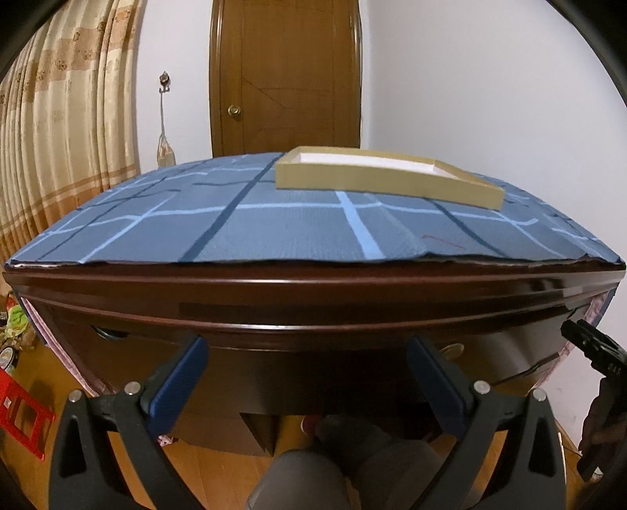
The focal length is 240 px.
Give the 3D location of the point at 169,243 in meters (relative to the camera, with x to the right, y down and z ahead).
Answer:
(-0.093, -0.017, 0.143)

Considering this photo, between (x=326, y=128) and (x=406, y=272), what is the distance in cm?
139.4

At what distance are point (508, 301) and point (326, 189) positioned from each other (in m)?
0.213

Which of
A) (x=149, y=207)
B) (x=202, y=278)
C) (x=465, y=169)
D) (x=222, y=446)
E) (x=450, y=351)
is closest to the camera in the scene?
(x=202, y=278)

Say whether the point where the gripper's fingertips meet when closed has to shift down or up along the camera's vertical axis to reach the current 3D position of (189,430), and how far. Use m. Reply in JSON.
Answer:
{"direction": "down", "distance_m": 0.356}

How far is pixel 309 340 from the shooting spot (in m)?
0.146

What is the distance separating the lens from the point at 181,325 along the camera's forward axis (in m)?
0.151

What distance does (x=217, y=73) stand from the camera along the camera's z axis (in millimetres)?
878

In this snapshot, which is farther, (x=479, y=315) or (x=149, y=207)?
(x=149, y=207)

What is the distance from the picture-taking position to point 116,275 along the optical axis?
0.406 feet

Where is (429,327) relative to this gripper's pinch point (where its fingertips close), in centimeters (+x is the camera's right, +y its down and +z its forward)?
(8.2, 0.4, 1.2)

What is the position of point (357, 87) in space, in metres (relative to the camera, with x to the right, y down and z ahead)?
(0.314, -1.115, 1.150)

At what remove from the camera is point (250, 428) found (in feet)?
1.277

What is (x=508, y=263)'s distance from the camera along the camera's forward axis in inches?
5.03

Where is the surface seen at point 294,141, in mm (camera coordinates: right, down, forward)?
(-68, -723, 1231)

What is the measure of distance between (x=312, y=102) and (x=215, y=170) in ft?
3.574

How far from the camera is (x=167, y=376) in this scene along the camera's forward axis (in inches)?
2.79

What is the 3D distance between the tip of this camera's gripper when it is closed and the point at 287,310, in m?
0.017

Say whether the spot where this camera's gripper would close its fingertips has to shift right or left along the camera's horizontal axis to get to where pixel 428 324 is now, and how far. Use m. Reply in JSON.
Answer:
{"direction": "right", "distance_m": 0.081}

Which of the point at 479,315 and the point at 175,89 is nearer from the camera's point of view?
the point at 479,315

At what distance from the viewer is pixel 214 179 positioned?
1.054ft

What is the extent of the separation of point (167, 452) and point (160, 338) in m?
0.774

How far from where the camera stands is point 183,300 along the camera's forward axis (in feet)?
0.421

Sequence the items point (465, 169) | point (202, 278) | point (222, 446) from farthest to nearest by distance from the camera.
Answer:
point (465, 169), point (222, 446), point (202, 278)

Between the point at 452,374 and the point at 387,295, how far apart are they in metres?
0.061

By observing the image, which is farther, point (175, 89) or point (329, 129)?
point (329, 129)

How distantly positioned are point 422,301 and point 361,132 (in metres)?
1.510
